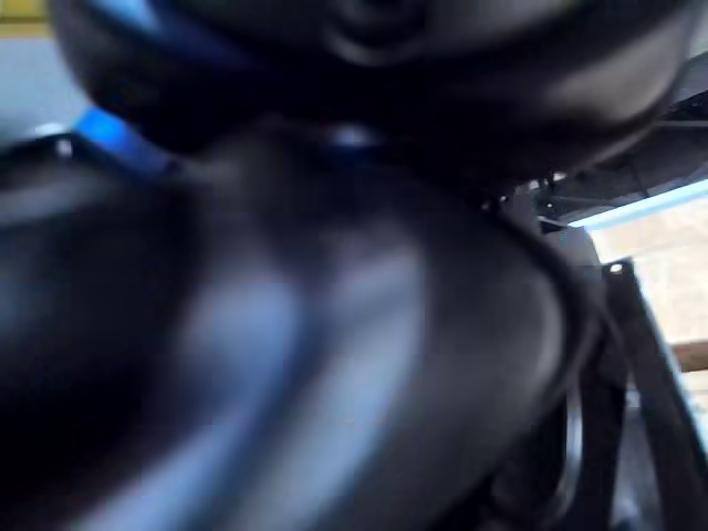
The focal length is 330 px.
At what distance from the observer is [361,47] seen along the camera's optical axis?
68mm

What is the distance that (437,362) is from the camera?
93 millimetres

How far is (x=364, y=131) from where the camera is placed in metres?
0.081

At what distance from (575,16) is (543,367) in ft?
0.323

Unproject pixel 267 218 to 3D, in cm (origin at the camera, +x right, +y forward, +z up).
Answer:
(-2.1, 7.3, 1.2)

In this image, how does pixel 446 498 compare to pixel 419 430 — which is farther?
pixel 419 430

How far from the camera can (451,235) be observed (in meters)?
0.078

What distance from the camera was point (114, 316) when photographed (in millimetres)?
83

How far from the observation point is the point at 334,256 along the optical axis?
7.1cm

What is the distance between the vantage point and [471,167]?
89 millimetres

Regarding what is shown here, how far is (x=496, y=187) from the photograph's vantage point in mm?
95

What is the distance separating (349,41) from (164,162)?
0.063m

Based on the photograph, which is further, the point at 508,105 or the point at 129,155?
the point at 129,155

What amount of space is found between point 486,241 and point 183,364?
8.0 cm

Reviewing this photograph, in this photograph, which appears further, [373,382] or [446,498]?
[373,382]

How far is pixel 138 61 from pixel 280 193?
4.2cm

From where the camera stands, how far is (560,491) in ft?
0.220

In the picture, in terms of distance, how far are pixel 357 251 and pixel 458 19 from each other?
5.3 centimetres

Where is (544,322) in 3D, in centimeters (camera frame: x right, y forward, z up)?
(4.0, 7.2, -1.1)

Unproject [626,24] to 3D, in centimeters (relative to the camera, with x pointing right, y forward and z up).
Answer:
(7.7, 9.2, 7.2)
